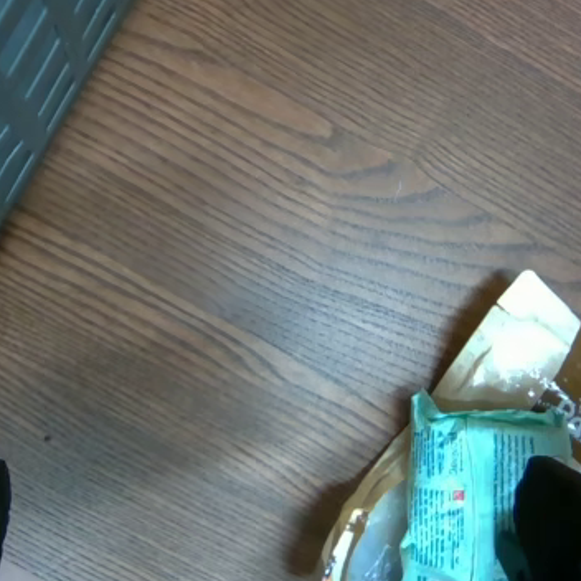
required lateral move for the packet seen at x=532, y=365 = right
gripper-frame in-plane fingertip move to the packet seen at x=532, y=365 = right: 13.7 centimeters, down: 7.8 centimeters
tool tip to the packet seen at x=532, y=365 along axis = 15.2 centimeters
